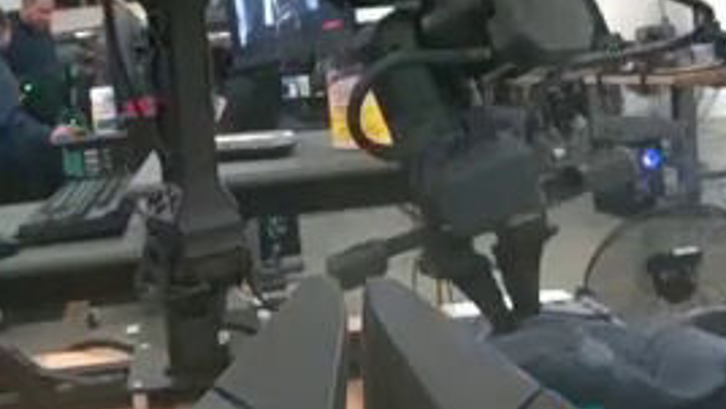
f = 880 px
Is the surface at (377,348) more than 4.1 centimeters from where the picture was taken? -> yep
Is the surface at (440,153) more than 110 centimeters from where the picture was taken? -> nope
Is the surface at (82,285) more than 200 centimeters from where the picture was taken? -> nope
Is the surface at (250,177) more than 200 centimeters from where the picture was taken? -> nope
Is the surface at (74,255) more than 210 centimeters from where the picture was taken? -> nope
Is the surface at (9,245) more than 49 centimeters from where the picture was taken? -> yep
